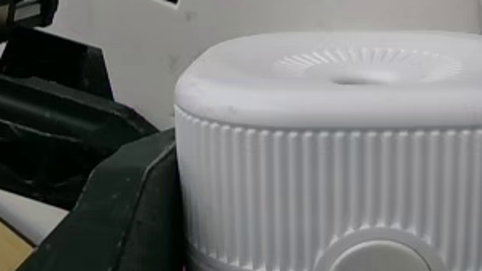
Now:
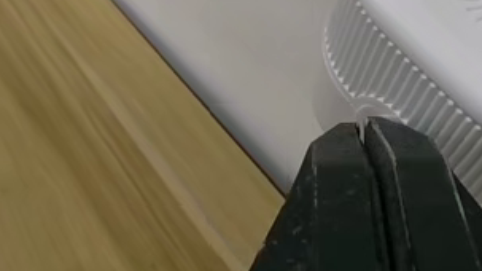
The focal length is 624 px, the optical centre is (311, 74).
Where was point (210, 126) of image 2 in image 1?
hidden
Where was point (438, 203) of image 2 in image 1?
on the gripper
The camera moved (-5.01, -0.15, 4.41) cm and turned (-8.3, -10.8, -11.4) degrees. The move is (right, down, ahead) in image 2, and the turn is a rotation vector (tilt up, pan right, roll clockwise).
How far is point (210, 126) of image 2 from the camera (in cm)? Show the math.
In image 1: hidden, so can't triangulate
Depth ≈ 42.2 cm
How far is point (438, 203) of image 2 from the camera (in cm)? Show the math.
In image 1: it moves with the camera, so can't triangulate
Depth ≈ 7.0 cm
